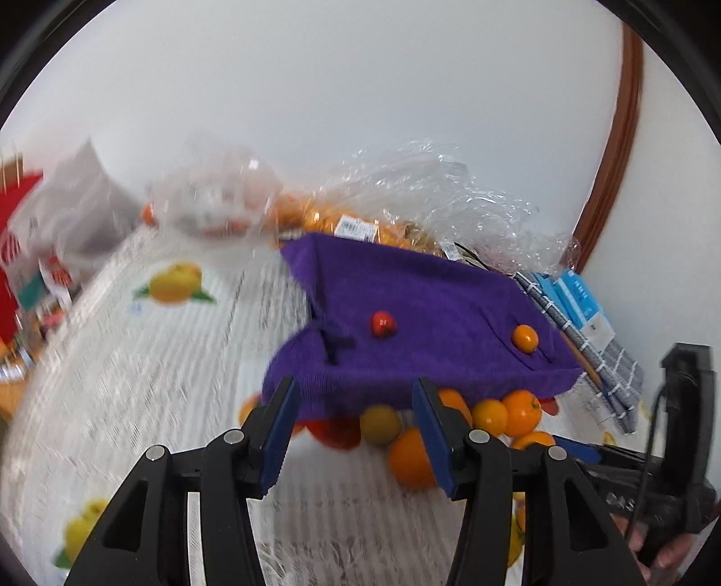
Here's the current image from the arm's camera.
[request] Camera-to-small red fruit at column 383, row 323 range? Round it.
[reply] Roughly 9 inches from the viewpoint.
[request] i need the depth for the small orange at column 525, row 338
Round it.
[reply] Somewhere near 11 inches.
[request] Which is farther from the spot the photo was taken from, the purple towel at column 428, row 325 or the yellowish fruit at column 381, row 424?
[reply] That would be the purple towel.
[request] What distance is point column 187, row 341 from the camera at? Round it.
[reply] Estimated at 7 inches.
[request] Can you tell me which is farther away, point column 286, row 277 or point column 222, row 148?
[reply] Point column 286, row 277 is the more distant one.
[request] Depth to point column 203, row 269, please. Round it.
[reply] Approximately 10 inches.
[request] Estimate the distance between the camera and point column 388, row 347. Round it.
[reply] 10 inches or so.
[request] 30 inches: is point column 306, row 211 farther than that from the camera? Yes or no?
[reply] no
